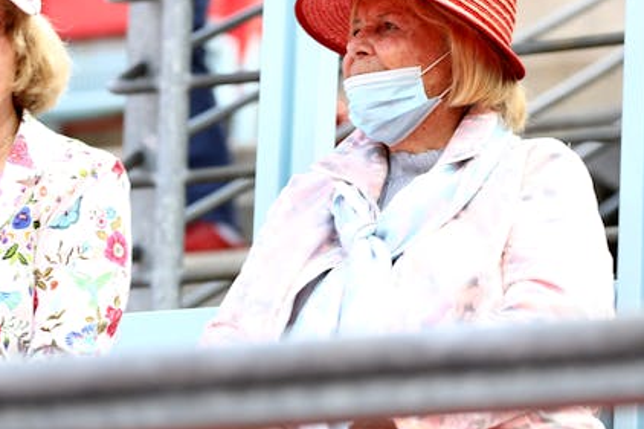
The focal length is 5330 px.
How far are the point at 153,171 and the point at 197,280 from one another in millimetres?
474

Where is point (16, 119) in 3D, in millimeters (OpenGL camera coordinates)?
(-528, 163, -9196)

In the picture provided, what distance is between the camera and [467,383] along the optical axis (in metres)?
3.82

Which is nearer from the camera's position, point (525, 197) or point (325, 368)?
point (325, 368)

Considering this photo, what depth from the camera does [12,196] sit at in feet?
28.6

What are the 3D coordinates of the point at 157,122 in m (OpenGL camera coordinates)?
(-0.37, 0.21, -11.95)

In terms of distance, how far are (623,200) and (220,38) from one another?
27.0 feet

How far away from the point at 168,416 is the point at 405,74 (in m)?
4.55

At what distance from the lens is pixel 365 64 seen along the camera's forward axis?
8531 mm

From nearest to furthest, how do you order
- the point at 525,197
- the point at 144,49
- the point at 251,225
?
1. the point at 525,197
2. the point at 144,49
3. the point at 251,225

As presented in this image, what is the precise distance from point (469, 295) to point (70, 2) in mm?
9478

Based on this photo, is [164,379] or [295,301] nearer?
[164,379]

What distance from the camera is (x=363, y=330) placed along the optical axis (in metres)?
7.94

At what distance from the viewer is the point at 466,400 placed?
3837mm

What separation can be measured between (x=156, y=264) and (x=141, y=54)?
1.03m

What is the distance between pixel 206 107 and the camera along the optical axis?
573 inches

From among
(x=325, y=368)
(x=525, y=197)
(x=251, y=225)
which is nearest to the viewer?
(x=325, y=368)

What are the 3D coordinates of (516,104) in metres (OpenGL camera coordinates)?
(0.31, 0.18, -8.50)

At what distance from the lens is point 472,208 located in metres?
8.11

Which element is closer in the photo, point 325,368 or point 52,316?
point 325,368

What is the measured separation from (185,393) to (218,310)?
15.5ft

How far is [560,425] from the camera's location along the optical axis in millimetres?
7669

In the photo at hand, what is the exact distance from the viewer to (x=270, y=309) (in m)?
8.25
